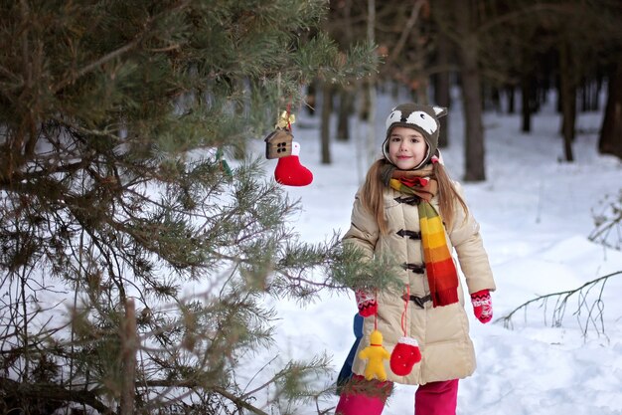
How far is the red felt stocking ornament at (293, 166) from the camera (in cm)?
279.5
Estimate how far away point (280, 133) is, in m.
2.631
